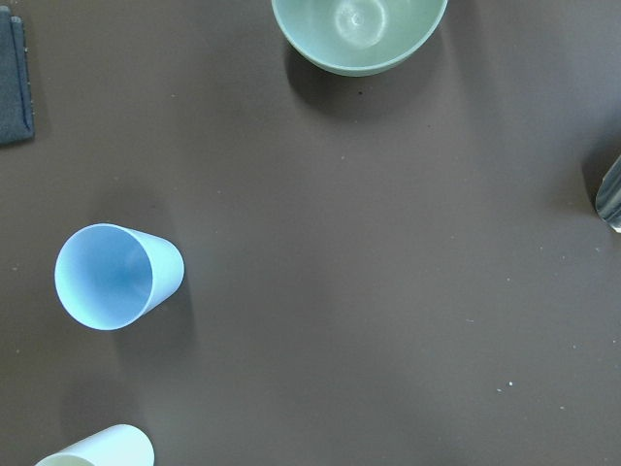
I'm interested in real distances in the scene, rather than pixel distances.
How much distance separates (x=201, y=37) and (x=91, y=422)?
0.36m

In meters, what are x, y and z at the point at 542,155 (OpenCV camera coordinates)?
(0.192, -0.063, 0.373)

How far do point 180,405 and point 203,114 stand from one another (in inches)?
10.31

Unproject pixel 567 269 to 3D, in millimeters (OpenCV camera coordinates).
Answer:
(210, 31, 369)

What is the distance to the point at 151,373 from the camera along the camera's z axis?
404 millimetres

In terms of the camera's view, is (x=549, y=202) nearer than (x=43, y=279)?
Yes

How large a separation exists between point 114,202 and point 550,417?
420 millimetres

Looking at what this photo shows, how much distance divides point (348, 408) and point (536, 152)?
0.876 feet

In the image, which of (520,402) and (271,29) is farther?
(271,29)

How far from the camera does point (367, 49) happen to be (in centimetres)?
38.0

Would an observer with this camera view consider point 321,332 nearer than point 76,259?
No

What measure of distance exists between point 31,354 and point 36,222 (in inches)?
4.85

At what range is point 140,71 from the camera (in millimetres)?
412

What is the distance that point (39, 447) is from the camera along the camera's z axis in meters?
0.41

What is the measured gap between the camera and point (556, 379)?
1.207 feet

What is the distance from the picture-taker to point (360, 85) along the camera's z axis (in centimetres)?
39.0

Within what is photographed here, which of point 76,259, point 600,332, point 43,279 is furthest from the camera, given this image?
point 43,279

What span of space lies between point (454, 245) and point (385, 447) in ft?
0.59

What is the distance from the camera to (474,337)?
37.5 centimetres

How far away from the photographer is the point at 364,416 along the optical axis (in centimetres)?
38.3

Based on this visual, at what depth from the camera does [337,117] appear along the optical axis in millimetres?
392

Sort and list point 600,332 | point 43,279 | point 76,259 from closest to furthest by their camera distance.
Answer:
point 76,259, point 600,332, point 43,279

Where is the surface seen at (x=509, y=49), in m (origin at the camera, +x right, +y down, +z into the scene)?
(0.167, -0.153, 0.378)
